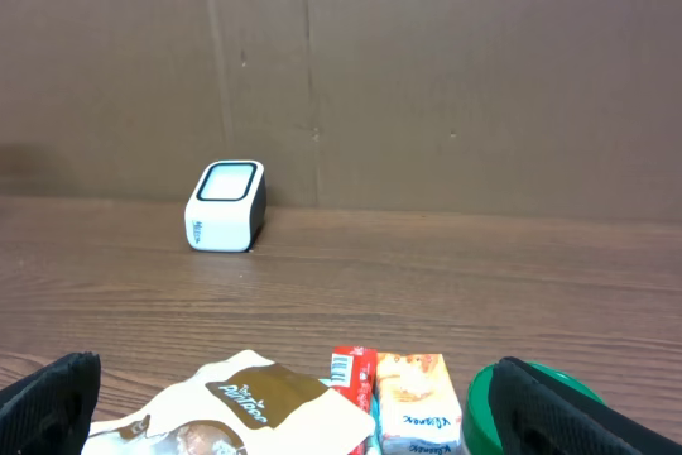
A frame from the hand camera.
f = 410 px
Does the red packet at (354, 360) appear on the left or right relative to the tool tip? Right.
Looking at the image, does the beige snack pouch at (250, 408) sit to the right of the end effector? Nope.
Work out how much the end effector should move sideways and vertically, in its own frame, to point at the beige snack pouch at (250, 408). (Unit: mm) 31 millimeters left / 151 millimeters down.
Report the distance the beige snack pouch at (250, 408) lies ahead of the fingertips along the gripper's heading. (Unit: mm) ~124 millimeters.
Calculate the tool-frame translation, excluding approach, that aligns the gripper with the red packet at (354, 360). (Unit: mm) 43 millimeters right / 147 millimeters down.
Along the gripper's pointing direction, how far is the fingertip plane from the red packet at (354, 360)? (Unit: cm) ~16.5 centimeters.
